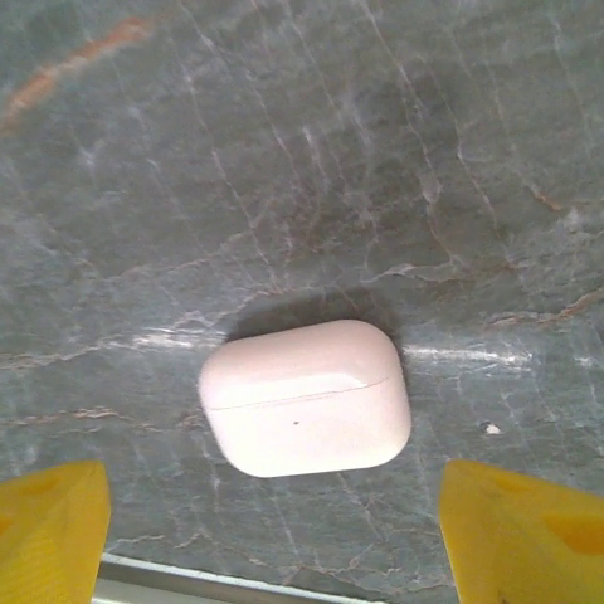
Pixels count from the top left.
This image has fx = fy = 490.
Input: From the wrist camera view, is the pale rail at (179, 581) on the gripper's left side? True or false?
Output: True.
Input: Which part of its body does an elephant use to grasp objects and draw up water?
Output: An elephant uses its trunk to grasp objects and draw up water.
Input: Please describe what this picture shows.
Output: A small white case with rounded corners rests on a grey-green, veined stone-like surface, with the yellow fingers of a gripper visible at the lower left and lower right edges.
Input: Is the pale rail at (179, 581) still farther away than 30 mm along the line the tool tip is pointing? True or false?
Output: True.
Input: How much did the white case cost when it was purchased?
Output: The purchase price of the white case cannot be determined from the photo.
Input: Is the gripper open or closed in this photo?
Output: It is open.
